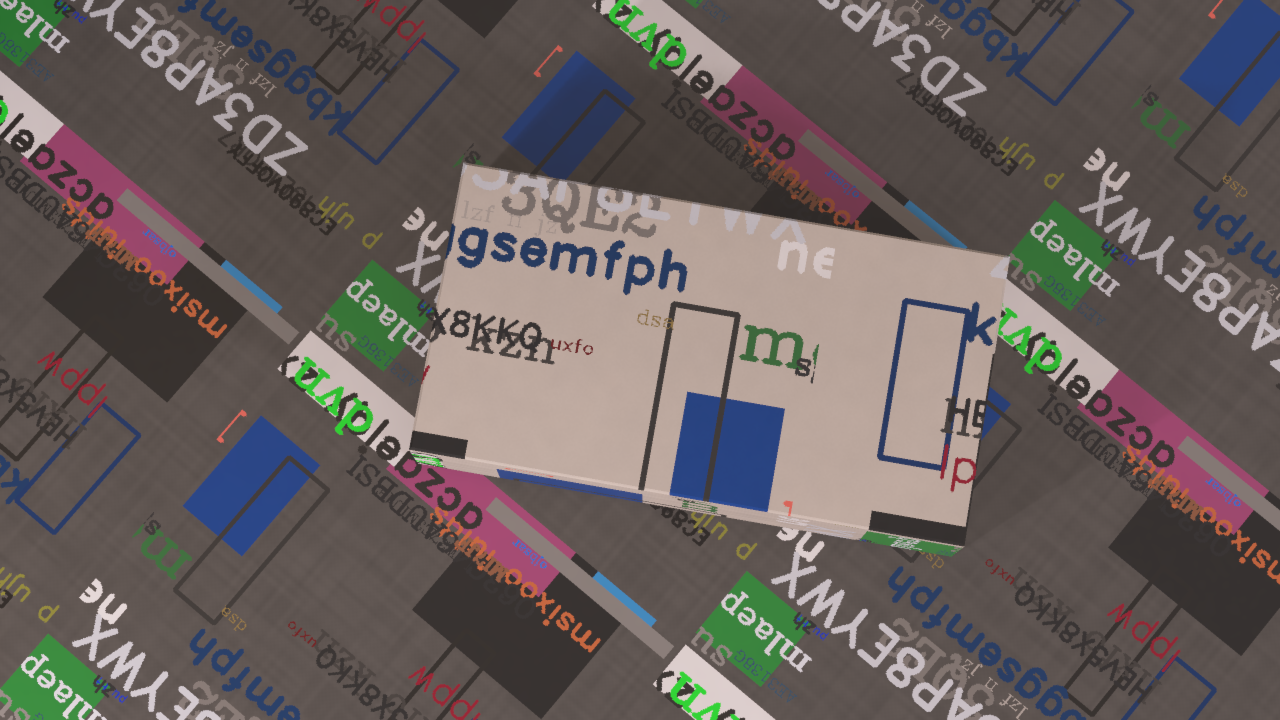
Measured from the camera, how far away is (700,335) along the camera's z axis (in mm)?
847

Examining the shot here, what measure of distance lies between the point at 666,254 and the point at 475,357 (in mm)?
67

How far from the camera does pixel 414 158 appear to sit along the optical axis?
89.3cm

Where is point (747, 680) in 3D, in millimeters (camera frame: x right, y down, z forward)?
(34, 101, 867)

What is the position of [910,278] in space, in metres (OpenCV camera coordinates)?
(0.084, -0.025, 0.850)

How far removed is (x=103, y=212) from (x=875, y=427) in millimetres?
260

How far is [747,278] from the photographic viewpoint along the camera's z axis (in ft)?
2.787

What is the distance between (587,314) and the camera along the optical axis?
84.8 centimetres

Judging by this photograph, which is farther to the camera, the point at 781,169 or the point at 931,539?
the point at 781,169

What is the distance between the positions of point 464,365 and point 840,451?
4.66 inches

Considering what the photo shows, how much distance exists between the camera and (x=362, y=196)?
89.1 centimetres

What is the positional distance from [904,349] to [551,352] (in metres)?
0.109

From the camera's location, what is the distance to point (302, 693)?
866mm

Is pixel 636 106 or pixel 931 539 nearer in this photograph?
pixel 931 539

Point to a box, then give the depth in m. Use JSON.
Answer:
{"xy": [710, 360], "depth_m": 0.845}

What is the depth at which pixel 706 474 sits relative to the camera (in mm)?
840

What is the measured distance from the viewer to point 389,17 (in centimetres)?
90.1
